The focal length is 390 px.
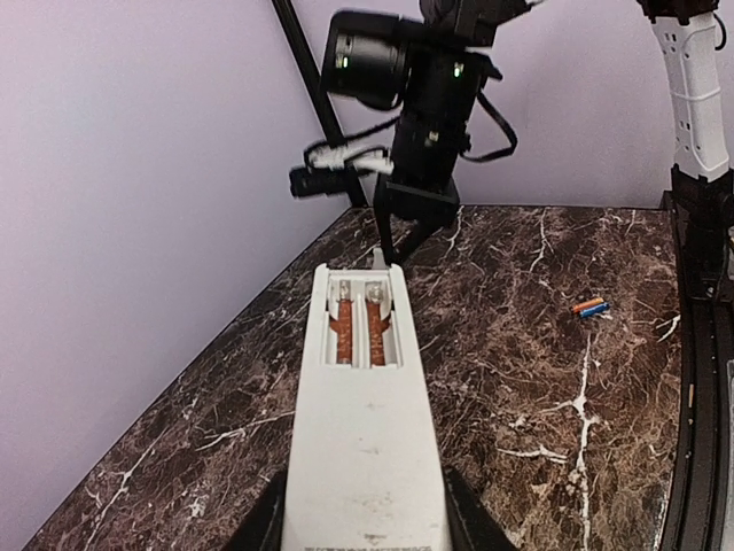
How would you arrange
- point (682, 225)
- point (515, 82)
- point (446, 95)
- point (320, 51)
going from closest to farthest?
point (446, 95) → point (682, 225) → point (515, 82) → point (320, 51)

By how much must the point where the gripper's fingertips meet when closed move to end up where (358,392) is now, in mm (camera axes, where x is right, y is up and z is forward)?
(-2, 24, 8)

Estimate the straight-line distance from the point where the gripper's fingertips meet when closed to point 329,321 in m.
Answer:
0.058

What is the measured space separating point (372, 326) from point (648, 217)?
2.108ft

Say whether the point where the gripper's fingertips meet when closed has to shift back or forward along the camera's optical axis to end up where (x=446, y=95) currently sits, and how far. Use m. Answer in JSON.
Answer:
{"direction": "forward", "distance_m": 0.177}

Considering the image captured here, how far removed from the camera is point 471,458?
1.148 feet

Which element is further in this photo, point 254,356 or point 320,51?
point 320,51

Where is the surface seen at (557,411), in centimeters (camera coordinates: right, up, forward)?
(20.6, -13.8, 35.4)

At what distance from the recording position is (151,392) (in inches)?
24.23

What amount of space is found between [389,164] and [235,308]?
0.531 metres

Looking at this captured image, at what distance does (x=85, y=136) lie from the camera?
49.4 cm

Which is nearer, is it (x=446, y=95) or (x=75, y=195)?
(x=446, y=95)

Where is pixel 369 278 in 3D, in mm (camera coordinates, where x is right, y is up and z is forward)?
(5, 0, 152)

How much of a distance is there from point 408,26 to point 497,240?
0.454 metres

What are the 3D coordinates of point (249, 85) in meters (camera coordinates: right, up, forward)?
(-0.226, 0.398, 0.733)

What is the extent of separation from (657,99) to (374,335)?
706 millimetres

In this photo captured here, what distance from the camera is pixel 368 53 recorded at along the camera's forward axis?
25.5cm

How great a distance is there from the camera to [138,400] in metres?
0.593

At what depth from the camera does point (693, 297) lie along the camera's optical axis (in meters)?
0.371

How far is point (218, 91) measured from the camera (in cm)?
67.8

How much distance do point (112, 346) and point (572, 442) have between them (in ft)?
2.166

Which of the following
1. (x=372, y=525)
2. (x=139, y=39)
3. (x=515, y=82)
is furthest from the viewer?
(x=515, y=82)

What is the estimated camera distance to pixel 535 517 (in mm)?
276

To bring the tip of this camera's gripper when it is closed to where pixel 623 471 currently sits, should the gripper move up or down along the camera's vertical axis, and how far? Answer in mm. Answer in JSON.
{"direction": "down", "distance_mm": 123}

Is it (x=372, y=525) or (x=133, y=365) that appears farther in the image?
(x=133, y=365)

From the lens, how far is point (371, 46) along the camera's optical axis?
25.4 centimetres

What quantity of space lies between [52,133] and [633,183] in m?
1.009
